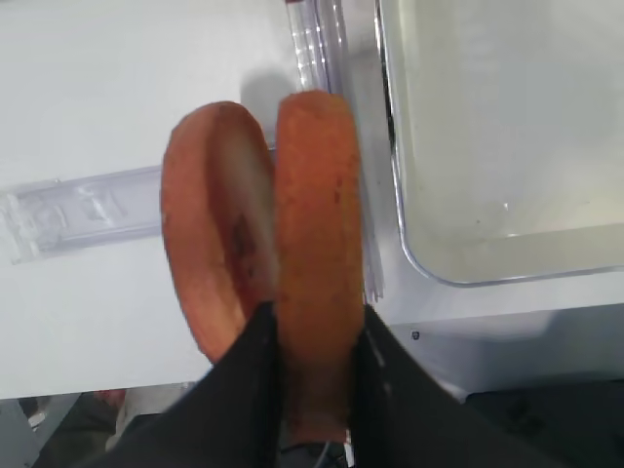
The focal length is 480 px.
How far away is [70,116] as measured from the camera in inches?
8.81

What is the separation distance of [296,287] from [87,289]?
0.21 meters

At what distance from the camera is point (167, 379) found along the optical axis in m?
0.28

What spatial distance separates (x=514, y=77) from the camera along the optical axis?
0.656 ft

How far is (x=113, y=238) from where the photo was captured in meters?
0.25

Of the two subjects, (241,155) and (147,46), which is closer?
(241,155)

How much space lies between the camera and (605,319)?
0.48m

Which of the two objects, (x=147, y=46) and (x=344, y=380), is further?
(x=147, y=46)

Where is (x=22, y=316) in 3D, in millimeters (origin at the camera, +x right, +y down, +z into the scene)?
(-164, 59, 272)

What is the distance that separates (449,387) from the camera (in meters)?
0.54

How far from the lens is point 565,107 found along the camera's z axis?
7.99 inches

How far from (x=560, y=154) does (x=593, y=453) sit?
0.31 m

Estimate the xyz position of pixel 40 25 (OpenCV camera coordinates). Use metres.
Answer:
(-0.118, -0.081, 0.209)

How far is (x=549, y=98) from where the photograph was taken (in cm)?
20.2

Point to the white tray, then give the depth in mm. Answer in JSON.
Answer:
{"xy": [488, 146], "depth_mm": 213}

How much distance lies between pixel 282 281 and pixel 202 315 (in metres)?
0.06

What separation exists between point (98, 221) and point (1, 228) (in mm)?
54

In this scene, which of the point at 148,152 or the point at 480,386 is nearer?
the point at 148,152
